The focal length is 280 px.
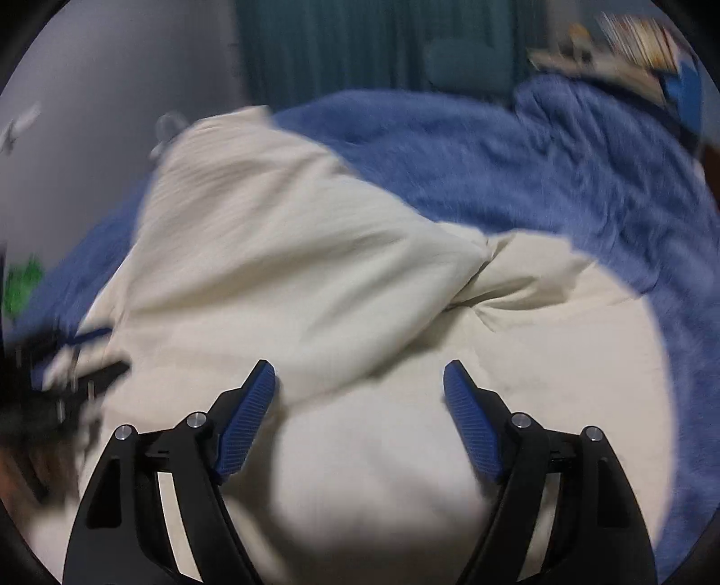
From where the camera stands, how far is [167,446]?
0.200 feet

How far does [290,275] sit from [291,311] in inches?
0.79

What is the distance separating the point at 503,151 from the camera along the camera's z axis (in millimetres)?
377

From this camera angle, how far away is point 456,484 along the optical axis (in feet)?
0.287

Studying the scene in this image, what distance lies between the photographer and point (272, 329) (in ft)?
0.453

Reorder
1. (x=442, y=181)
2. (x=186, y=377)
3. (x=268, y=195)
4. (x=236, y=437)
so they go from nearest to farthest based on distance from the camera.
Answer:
(x=236, y=437) → (x=186, y=377) → (x=268, y=195) → (x=442, y=181)

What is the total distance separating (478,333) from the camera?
6.09 inches

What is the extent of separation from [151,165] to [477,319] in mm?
1979

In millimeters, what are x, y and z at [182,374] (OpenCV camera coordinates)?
(-97, 43, 125)

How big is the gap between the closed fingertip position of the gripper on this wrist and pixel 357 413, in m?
0.020

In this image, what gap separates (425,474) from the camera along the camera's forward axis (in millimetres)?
93

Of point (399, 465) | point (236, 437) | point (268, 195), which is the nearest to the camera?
point (236, 437)

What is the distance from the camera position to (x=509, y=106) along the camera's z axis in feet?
2.637

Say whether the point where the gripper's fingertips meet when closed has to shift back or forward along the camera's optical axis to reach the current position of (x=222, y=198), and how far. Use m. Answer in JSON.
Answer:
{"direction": "forward", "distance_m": 0.030}

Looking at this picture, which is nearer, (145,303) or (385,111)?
(145,303)

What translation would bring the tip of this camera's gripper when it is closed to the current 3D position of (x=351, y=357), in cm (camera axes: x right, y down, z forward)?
(-0.6, -0.7, 0.3)

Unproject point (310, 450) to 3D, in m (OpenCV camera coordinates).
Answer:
(-0.022, 0.067, 0.106)

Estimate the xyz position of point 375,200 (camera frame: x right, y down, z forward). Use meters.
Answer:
(0.008, -0.057, 0.158)

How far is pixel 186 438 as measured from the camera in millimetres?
62

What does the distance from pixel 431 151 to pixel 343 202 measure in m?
0.331

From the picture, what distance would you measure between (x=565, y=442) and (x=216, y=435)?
0.109 meters

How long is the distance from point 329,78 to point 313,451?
2.056 m

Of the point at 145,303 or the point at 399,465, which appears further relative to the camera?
the point at 145,303

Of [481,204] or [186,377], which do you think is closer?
[186,377]

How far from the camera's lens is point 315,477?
0.095m

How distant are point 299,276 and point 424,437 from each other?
4.06 inches

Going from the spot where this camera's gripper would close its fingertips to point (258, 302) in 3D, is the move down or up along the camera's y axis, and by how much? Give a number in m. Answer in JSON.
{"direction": "up", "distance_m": 0.033}
